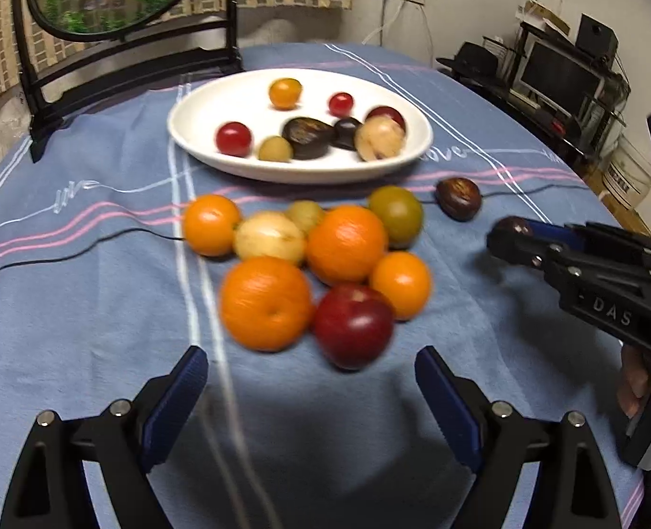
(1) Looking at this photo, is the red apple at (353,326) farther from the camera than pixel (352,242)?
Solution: No
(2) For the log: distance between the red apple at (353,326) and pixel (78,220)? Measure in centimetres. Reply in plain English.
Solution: My estimate is 22.3 cm.
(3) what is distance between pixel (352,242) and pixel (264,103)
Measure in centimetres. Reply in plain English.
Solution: It's about 25.2 cm.
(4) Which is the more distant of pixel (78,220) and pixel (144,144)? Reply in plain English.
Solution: My answer is pixel (144,144).
